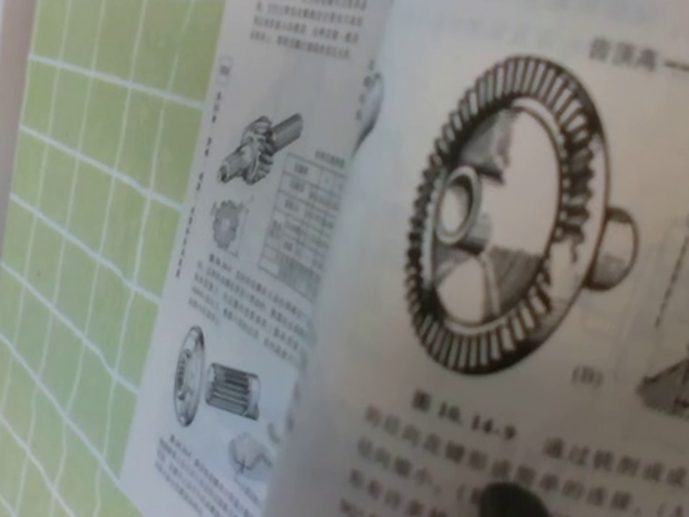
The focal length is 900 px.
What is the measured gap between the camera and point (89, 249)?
15.27 inches

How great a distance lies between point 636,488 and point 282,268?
146mm

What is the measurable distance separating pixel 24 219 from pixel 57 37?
0.299 ft

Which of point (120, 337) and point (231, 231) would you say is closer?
point (231, 231)

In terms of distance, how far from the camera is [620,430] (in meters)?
0.120

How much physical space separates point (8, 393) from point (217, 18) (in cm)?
24.6

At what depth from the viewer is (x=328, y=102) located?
0.242 meters

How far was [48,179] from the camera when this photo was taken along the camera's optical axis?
0.433 meters

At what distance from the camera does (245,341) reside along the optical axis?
0.263m

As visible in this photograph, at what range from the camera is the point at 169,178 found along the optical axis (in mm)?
327

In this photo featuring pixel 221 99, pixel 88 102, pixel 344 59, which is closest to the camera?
pixel 344 59

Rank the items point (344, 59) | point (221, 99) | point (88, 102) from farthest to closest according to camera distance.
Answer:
point (88, 102)
point (221, 99)
point (344, 59)

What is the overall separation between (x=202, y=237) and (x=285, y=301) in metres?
0.061

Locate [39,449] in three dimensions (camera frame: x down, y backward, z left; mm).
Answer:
(89, -416, 143)

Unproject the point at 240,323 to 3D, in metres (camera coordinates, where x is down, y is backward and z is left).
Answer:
(0.019, -0.267, 0.031)

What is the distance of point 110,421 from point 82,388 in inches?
1.26

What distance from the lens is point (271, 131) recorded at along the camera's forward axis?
265 mm

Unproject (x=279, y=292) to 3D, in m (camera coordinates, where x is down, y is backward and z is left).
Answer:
(0.010, -0.251, 0.018)

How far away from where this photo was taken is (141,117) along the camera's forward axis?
356 millimetres

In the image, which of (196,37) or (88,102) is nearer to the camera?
(196,37)

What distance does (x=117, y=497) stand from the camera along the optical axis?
0.345 meters

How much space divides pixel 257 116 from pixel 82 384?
0.551 ft

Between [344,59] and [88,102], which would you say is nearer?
[344,59]
